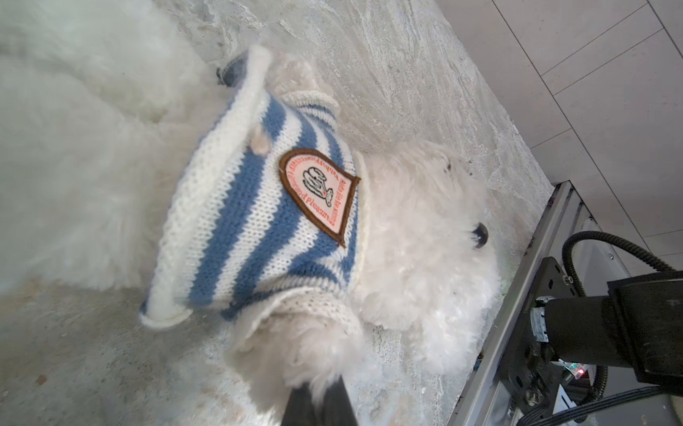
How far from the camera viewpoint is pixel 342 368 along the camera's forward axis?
85 millimetres

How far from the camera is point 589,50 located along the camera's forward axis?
1.469 feet

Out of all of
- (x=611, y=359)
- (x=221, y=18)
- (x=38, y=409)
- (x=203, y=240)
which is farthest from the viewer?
(x=611, y=359)

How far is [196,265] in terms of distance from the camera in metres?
0.081

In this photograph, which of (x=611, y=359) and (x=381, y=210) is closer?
(x=381, y=210)

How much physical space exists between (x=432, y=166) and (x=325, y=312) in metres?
0.101

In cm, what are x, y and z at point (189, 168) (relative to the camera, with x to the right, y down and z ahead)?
(-4.5, -1.2, 7.5)

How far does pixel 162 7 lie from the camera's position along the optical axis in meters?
0.205

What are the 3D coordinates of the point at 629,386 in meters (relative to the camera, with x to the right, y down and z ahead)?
(0.403, 0.228, 0.403)

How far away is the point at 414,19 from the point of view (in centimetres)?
42.1

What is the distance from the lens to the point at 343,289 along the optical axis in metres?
0.107

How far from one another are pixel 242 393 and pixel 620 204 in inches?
25.80

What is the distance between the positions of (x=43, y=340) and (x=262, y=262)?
0.127 meters

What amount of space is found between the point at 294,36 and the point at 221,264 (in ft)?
0.863

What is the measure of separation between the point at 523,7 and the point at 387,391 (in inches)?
22.39

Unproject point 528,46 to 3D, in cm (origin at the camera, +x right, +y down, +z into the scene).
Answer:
(30.8, -25.9, 48.6)

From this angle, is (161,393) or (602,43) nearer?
(161,393)

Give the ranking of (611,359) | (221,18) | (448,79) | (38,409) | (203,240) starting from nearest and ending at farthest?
(203,240), (38,409), (221,18), (611,359), (448,79)

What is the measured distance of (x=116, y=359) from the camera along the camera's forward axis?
128mm

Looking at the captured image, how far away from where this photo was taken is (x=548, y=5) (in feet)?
1.485

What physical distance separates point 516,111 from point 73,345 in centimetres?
65.9

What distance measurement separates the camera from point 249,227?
0.087 metres
